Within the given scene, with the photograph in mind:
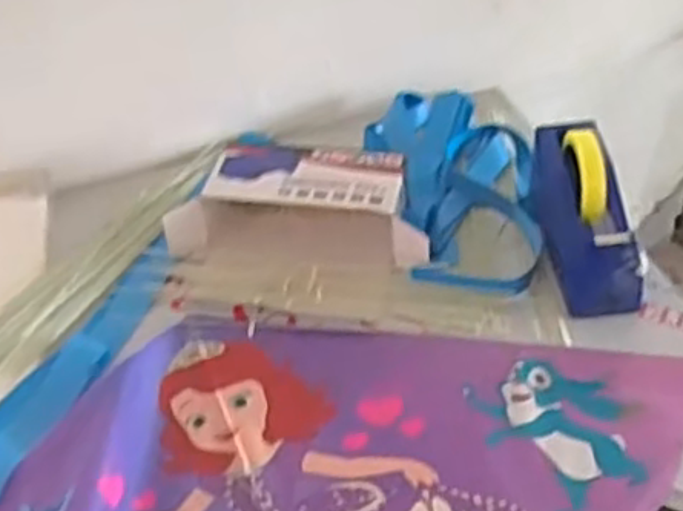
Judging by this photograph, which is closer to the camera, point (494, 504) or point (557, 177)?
point (494, 504)

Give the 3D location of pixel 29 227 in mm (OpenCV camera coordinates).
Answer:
(-353, -31, 1051)

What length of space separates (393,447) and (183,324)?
25.9 centimetres

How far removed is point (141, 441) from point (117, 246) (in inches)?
10.04

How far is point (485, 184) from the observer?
41.84 inches

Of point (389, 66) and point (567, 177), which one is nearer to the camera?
point (567, 177)

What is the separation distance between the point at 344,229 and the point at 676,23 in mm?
618

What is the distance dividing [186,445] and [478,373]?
10.87 inches

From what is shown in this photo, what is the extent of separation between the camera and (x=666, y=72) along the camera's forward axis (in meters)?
1.348

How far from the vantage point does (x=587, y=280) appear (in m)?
0.902

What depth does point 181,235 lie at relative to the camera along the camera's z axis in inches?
39.55

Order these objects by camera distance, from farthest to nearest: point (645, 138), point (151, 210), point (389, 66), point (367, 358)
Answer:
point (645, 138), point (389, 66), point (151, 210), point (367, 358)

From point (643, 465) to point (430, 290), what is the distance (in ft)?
0.870

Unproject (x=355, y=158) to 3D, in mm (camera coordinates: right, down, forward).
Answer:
(14, -104, 1004)

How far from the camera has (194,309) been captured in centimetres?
97.2

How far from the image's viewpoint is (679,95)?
1381 mm

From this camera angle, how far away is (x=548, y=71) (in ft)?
4.227

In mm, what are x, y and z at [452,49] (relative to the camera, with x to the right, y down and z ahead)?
(147, -274, 1248)

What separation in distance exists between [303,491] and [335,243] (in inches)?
11.46

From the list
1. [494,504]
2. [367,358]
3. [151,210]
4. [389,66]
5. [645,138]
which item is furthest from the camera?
[645,138]

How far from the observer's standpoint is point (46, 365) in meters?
0.895

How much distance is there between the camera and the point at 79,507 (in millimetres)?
774

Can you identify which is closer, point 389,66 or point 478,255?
point 478,255
